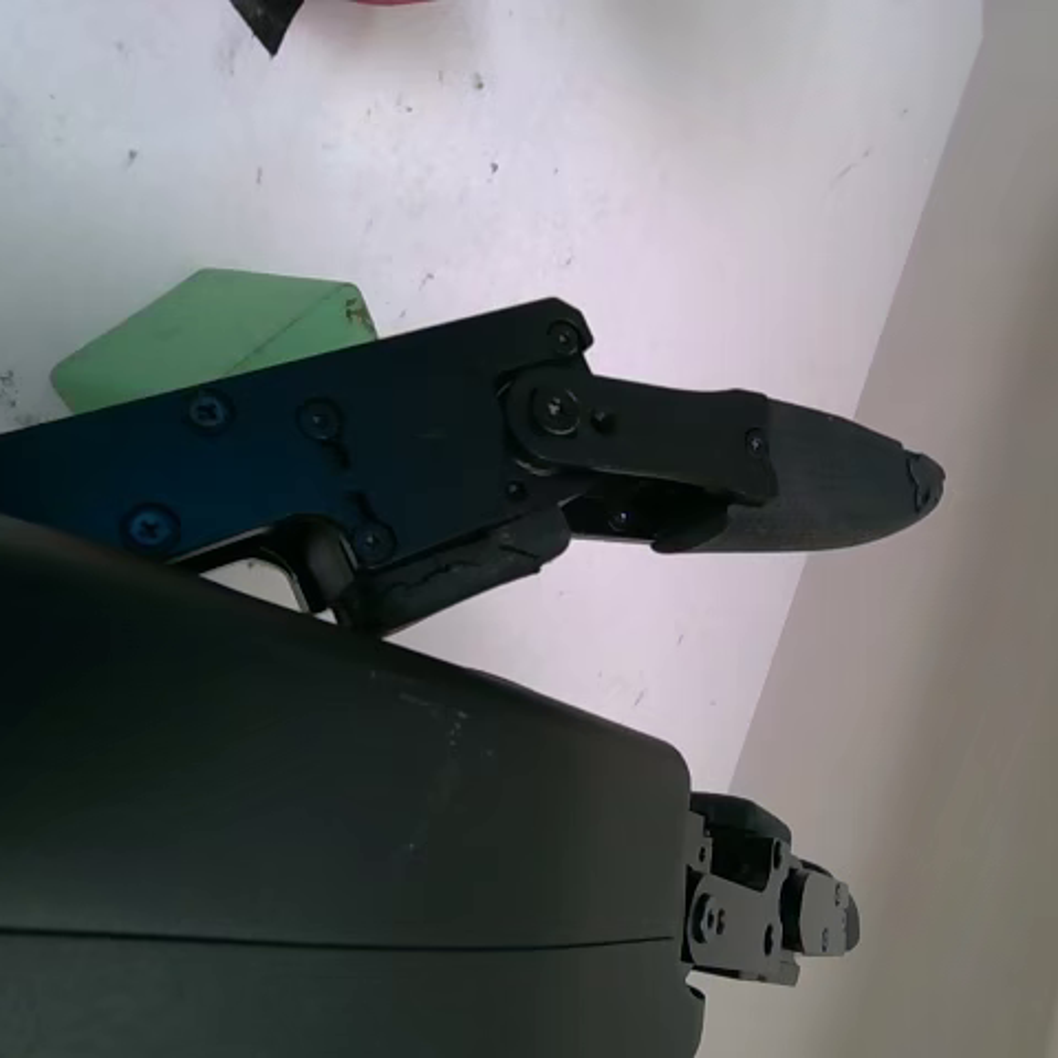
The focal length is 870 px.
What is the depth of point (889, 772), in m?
0.80
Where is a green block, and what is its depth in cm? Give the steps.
Position in the image: (223, 325)
Opposite edges: (65, 360), (356, 289)
Span in the image = √((356 - 65)² + (360 - 289)²) = 300 px
Real span ≈ 6.5 cm
Depth = focal length × real span / span in the image = 870 × 6.5 / 300 = 18.9 cm
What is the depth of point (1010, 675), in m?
0.83
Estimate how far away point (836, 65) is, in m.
0.55
